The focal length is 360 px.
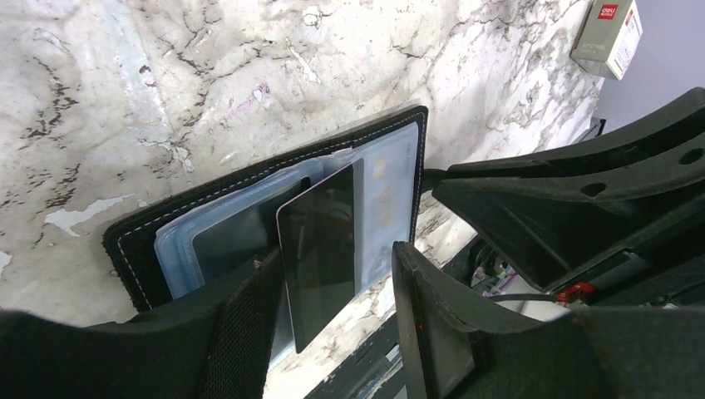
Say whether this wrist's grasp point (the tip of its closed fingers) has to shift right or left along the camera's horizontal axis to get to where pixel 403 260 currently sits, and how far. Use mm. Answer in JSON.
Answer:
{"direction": "right", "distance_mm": 23}

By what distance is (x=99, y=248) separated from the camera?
4.19 inches

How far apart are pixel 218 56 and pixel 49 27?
0.133 ft

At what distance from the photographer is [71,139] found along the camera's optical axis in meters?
0.091

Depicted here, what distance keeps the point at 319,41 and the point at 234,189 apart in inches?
2.52

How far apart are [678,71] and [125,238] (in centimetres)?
65.8

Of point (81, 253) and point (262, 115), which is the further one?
point (262, 115)

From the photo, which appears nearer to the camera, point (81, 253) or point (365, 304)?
point (81, 253)

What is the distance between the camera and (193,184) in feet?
0.396

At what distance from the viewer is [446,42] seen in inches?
7.69

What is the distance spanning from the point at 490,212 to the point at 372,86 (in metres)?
0.090

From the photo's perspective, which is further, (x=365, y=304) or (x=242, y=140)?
(x=365, y=304)

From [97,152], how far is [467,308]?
10.3 cm

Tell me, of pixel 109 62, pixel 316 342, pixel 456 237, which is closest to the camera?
pixel 109 62

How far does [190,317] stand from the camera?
0.072 m

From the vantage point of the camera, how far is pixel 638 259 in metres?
0.153

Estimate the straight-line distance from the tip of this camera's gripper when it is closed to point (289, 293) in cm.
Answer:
3.2

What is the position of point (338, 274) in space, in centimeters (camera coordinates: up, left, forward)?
(-3.5, 0.9, 18.1)

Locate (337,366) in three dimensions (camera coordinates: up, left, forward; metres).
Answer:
(-0.113, 0.012, 0.248)

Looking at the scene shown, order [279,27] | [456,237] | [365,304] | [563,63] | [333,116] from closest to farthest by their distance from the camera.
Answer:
[279,27] < [333,116] < [365,304] < [456,237] < [563,63]

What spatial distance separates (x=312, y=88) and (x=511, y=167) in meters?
0.116

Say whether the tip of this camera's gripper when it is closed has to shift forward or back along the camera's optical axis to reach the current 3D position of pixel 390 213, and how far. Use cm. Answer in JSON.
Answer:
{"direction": "forward", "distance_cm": 4.9}

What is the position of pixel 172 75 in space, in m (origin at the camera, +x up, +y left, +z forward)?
(0.037, 0.053, 0.103)

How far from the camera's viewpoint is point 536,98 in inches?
13.16

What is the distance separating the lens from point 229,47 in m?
0.112

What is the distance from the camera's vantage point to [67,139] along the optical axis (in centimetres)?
9.1

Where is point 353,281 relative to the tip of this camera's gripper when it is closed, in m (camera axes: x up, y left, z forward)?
(-0.023, -0.006, 0.046)
